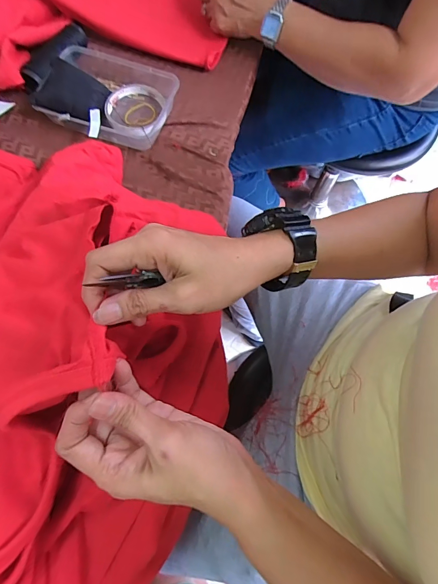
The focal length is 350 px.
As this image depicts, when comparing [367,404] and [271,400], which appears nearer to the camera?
[367,404]

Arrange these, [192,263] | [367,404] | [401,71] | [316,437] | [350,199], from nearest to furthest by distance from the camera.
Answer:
1. [192,263]
2. [367,404]
3. [316,437]
4. [401,71]
5. [350,199]

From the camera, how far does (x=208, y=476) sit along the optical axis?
21.6 centimetres

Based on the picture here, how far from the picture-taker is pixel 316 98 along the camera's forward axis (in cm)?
62.7

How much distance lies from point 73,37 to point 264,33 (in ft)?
0.904

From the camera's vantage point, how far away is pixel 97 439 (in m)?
0.235

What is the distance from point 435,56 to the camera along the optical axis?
443 mm

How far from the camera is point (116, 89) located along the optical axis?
515 mm

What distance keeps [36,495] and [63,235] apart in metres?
0.220

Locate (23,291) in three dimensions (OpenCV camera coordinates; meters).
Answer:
(-0.170, 0.000, 0.306)

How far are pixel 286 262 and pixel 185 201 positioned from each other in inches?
9.77

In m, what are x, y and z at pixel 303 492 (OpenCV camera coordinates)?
(0.101, 0.238, 0.417)

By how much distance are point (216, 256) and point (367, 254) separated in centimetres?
14.6

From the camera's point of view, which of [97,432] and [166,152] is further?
[166,152]

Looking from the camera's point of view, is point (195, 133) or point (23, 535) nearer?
point (23, 535)

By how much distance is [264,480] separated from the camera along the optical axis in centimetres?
24.7

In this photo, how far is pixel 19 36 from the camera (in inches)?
19.65

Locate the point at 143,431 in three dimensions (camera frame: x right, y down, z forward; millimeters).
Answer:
(-47, 88, 220)

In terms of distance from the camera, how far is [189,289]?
0.792 ft

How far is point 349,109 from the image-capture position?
0.626 metres

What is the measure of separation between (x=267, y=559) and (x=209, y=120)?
1.667 feet

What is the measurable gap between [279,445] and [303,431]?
0.058 metres

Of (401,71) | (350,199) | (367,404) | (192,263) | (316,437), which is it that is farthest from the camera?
(350,199)
